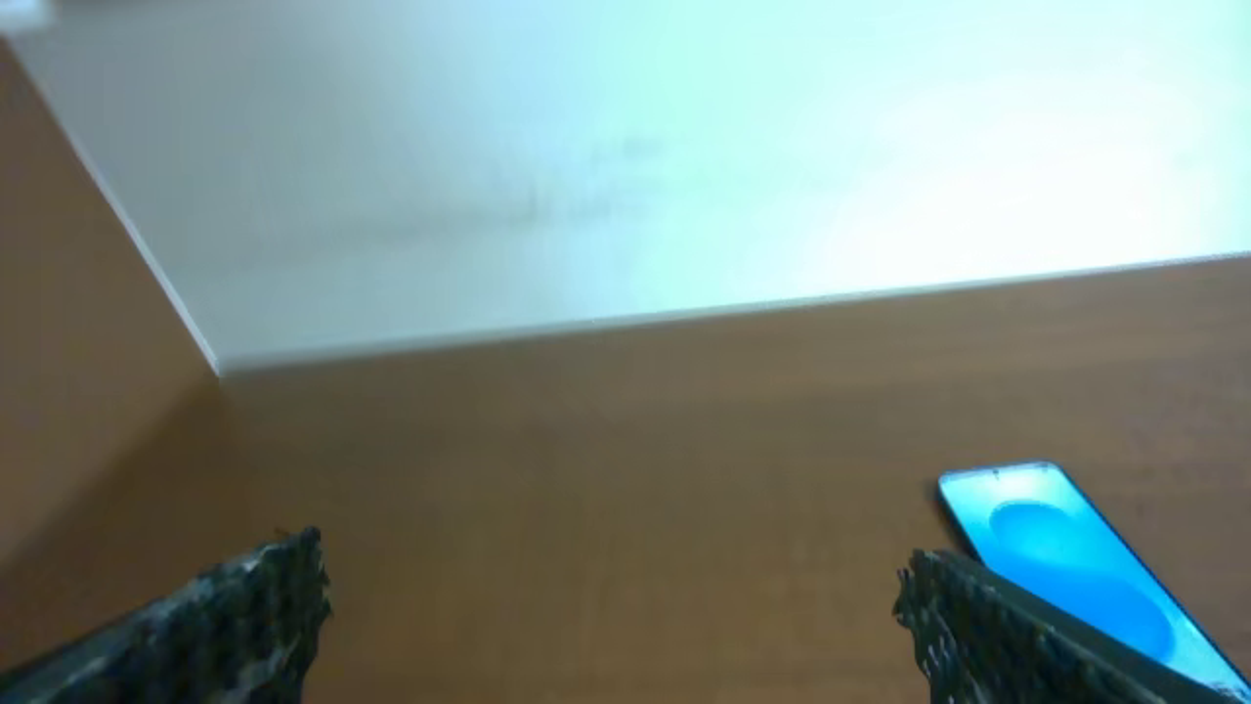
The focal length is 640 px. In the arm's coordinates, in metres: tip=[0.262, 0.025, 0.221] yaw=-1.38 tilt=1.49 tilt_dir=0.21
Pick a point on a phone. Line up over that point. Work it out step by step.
Phone: at (1036, 528)
Spot straight below the gripper: below the image
Error right in the image: about 0.193 m
Error up in the image: about 0.189 m
Image right, in the arm's axes = (cos(yaw), sin(yaw)) = (cos(-1.38), sin(-1.38)) = (0.190, -0.982)
Image up, in the arm's axes = (-sin(yaw), cos(yaw)) = (0.982, 0.190)
Move = error right * image right + error up * image up = 0.193 * (0.190, -0.982) + 0.189 * (0.982, 0.190) = (0.222, -0.154) m
New position = tip + move = (0.262, 0.025) + (0.222, -0.154) = (0.484, -0.129) m
Distance to move = sqrt(0.222^2 + (-0.154)^2) = 0.270 m
Lined up to begin with (within 0.02 m)? 0.270 >= 0.02, so no
